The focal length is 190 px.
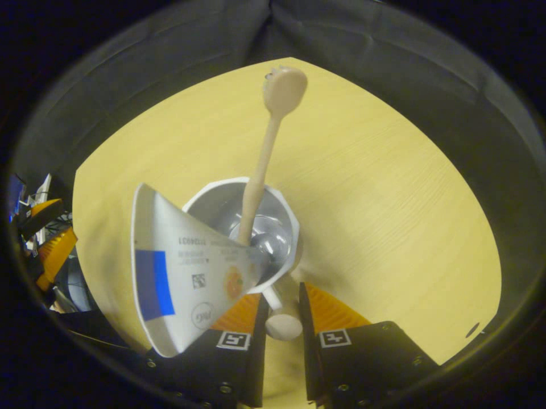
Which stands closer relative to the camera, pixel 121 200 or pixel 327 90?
pixel 121 200

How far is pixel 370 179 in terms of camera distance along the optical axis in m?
0.237

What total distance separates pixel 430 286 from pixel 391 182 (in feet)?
0.602

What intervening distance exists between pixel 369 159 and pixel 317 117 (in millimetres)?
123

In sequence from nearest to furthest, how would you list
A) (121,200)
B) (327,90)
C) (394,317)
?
(394,317), (121,200), (327,90)

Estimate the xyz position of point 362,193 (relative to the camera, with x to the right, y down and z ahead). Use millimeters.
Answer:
(117, -18, 227)

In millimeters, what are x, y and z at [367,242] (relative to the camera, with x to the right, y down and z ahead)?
(117, 50, 205)

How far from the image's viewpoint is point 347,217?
215 mm

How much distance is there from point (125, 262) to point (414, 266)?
1.328ft

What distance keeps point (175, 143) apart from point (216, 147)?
0.279 feet

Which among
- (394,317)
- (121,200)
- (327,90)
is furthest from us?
(327,90)

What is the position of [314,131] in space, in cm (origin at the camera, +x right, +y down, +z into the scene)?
(6.4, -13.3, 27.3)

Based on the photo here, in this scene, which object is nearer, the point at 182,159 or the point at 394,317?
the point at 394,317

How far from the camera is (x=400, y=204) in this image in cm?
22.0

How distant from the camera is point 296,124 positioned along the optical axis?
0.281 m

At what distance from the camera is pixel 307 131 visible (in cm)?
27.3

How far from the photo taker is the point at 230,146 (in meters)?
0.242

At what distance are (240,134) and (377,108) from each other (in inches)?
11.35

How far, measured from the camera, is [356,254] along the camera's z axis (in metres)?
0.201

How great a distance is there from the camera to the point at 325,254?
0.658 feet

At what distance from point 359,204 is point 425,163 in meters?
0.180

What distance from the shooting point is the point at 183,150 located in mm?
251
